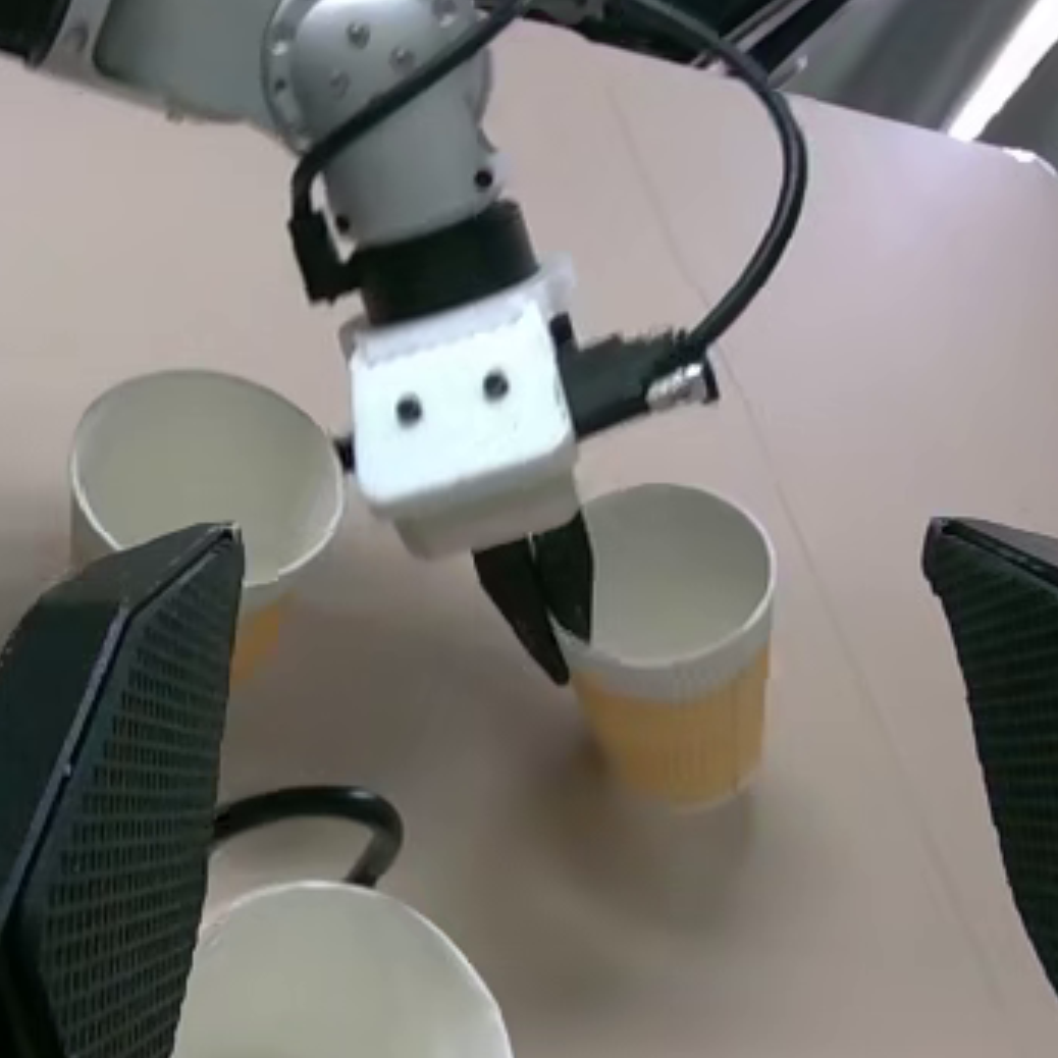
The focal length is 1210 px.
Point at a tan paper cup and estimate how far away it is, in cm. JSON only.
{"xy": [668, 671], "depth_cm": 34.3}
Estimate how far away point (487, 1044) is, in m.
0.244
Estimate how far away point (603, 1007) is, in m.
0.344
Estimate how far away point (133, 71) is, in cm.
29.4
